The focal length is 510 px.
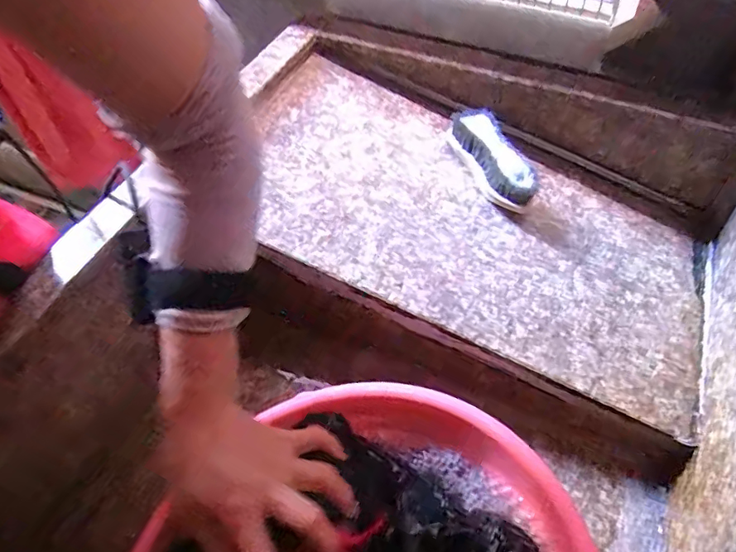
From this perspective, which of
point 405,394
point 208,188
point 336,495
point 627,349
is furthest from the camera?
point 627,349

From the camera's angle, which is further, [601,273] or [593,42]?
[593,42]

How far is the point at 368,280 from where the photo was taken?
507 millimetres

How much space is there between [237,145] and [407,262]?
244 mm

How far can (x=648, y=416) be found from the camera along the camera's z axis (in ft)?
1.524

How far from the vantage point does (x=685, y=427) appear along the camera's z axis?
1.521 feet

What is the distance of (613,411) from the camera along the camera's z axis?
0.474 metres

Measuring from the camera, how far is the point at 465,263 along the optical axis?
0.528 m

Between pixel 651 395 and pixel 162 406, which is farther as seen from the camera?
pixel 651 395

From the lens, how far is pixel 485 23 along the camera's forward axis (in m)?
0.716

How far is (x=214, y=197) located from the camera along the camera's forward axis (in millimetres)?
329

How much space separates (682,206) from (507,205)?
0.238 m

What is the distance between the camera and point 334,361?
60.9 centimetres

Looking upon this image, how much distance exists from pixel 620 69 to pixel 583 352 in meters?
0.363

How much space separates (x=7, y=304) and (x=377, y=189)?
337mm

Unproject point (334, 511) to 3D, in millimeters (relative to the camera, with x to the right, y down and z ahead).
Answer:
(-22, 170, 379)

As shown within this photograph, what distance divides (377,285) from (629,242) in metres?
0.315

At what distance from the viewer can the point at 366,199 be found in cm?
55.4

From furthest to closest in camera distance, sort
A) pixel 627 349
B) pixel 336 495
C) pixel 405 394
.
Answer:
pixel 627 349, pixel 405 394, pixel 336 495

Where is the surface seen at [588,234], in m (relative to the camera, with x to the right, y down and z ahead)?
(0.260, -0.049, 0.570)

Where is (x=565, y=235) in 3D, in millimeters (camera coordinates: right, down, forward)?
(230, -47, 564)

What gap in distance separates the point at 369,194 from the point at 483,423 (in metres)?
0.272
